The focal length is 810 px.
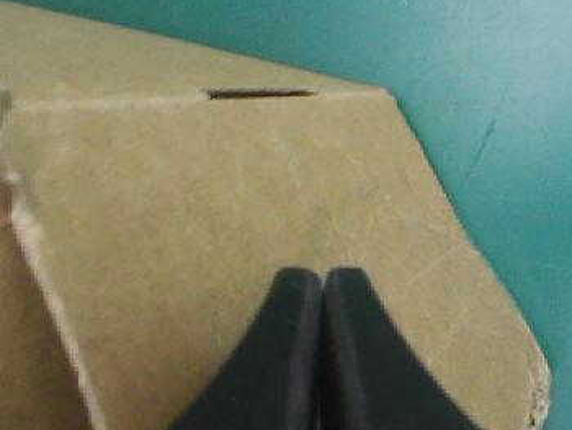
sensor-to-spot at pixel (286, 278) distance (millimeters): 115
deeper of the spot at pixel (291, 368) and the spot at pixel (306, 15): spot at pixel (306, 15)
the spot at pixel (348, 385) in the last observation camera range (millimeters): 90
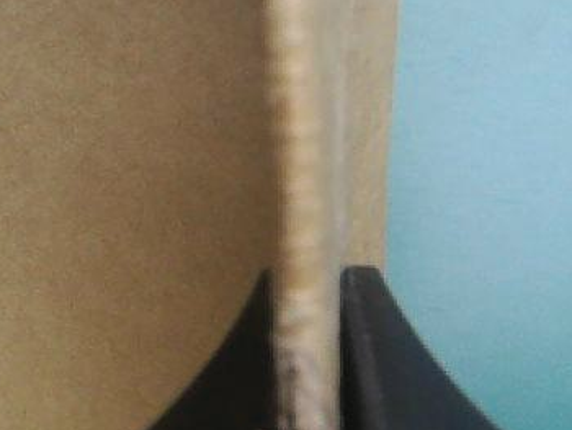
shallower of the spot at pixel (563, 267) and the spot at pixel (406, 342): spot at pixel (406, 342)
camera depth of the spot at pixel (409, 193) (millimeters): 296
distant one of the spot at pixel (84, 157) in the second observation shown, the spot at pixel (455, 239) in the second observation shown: spot at pixel (455, 239) in the second observation shown
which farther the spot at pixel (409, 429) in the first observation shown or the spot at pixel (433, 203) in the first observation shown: spot at pixel (433, 203) in the first observation shown
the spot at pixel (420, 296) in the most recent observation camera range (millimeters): 301
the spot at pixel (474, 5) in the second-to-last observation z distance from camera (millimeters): 258
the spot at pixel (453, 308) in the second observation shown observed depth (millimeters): 302
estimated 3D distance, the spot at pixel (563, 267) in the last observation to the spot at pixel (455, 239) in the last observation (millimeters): 41
